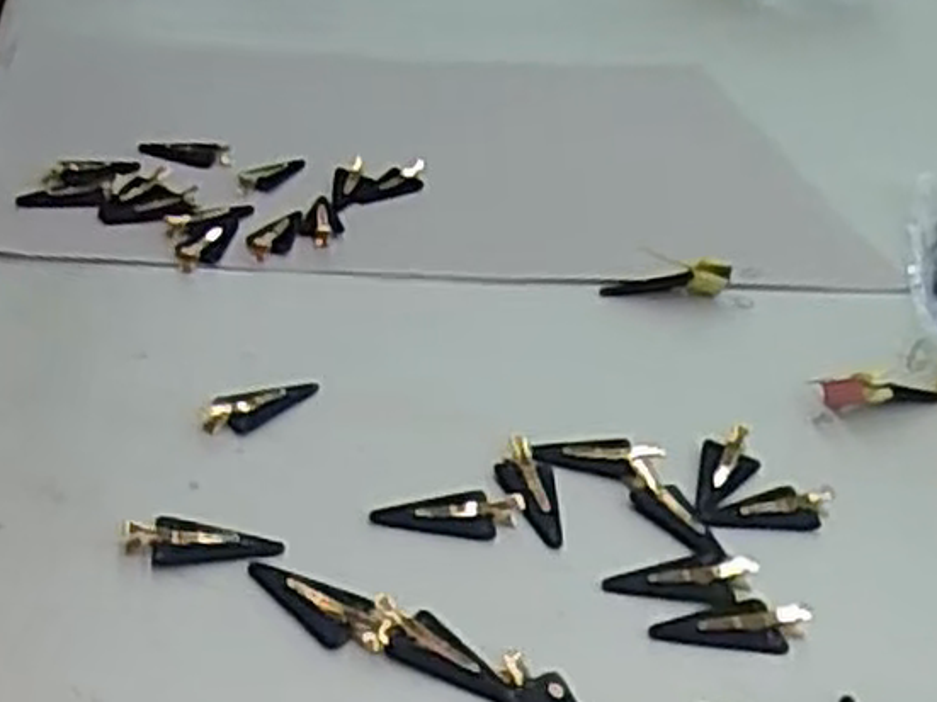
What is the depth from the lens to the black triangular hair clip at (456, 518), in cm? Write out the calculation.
Opposite edges: (378, 508), (512, 526)
True size across the view ≈ 5.5 cm
Size in pixels = √((512 - 378)² + (526 - 508)²) = 135 px
Focal length ≈ 1220 px
Depth = focal length · true size / size in pixels = 1220 · 5.5 / 135 = 49.7 cm
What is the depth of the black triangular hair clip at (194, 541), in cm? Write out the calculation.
Opposite edges: (123, 543), (284, 543)
True size across the view ≈ 6.3 cm
Size in pixels = 284 - 123 = 161 px
Depth = focal length · true size / size in pixels = 1220 · 6.3 / 161 = 47.7 cm
